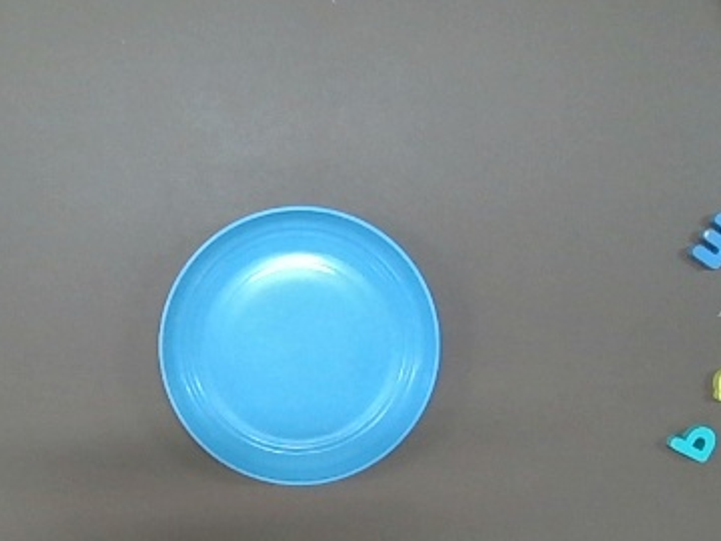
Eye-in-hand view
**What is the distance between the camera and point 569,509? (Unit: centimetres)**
59.7 centimetres.

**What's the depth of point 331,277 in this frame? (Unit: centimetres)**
Close to 56.4 centimetres.

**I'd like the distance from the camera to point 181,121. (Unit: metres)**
It's roughly 0.554 metres from the lens.

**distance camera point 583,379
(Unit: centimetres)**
Roughly 59.8 centimetres from the viewpoint.

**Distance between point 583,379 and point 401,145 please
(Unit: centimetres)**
Roughly 22.0 centimetres.

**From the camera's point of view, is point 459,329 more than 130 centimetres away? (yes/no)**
no

